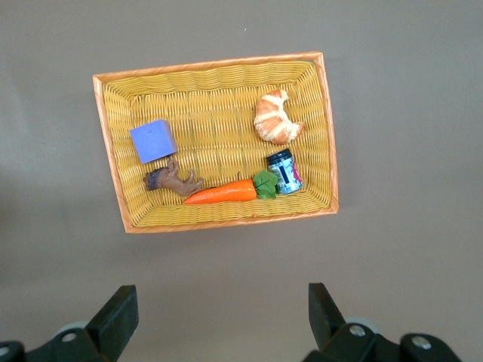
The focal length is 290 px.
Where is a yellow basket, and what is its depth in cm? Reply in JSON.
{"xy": [207, 99], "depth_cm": 55.6}
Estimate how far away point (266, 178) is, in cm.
54.2
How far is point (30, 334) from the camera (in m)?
0.618
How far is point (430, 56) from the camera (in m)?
0.549
